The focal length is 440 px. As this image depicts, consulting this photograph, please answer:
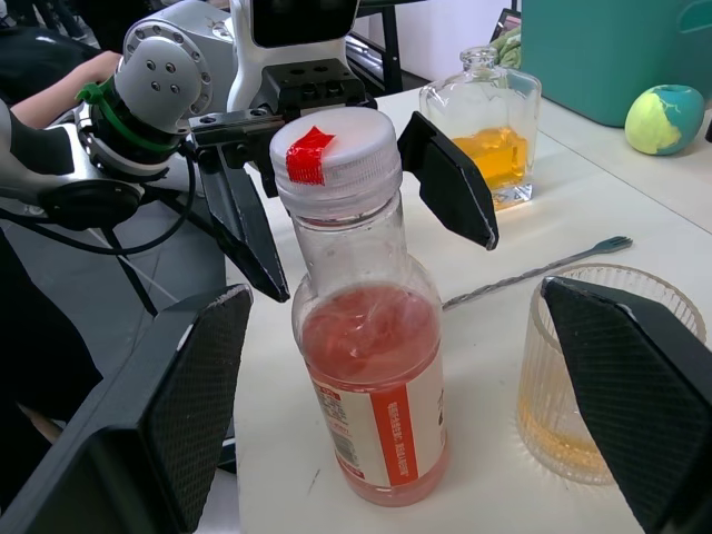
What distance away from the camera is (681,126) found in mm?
417

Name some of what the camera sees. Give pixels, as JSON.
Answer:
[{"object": "small ribbed clear glass", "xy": [547, 384]}]

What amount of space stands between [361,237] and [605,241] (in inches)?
11.87

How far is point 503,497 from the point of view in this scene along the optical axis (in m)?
0.222

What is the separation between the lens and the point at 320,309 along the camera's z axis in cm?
16.0

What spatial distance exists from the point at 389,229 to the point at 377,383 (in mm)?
62

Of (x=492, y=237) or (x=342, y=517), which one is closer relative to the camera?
(x=492, y=237)

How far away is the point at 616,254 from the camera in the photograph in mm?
346

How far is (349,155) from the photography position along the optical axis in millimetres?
119

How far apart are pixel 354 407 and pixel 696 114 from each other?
1.494 ft

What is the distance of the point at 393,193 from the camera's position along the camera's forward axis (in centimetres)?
13.4

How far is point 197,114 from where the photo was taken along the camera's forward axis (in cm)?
26.9

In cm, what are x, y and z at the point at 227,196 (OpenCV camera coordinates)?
(-4.4, -2.3, 14.9)

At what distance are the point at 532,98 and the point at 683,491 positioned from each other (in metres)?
0.370

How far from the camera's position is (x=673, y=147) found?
0.434 meters

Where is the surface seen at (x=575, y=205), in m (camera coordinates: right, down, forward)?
(0.208, -0.055, 0.409)

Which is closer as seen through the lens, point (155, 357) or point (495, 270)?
point (155, 357)

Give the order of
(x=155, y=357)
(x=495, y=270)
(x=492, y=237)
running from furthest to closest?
(x=495, y=270), (x=492, y=237), (x=155, y=357)
